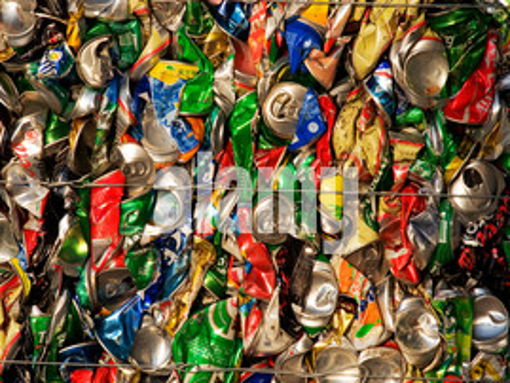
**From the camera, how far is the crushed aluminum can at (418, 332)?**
118.0cm.

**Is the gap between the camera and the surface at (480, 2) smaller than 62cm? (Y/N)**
N.

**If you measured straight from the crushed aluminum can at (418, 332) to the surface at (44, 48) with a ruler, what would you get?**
42.0cm.

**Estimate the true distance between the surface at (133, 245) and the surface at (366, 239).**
20.8cm.

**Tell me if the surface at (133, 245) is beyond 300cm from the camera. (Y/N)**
N.

